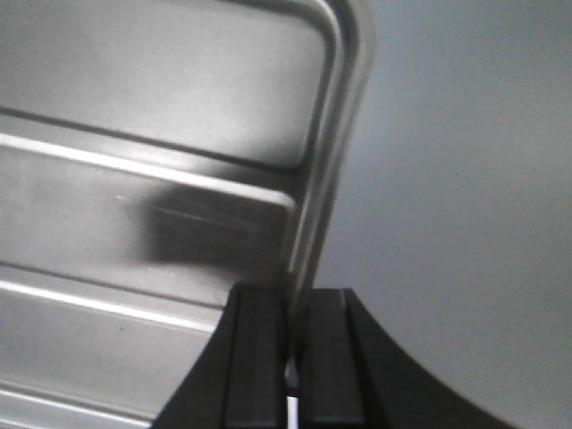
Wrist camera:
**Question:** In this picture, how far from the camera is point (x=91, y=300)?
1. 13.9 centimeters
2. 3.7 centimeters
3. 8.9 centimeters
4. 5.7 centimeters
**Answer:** 1. 13.9 centimeters

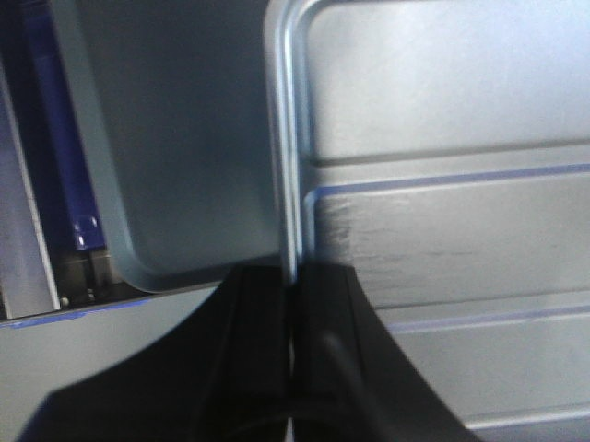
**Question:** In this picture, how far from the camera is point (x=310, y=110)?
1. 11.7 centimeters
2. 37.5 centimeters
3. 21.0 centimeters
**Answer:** 1. 11.7 centimeters

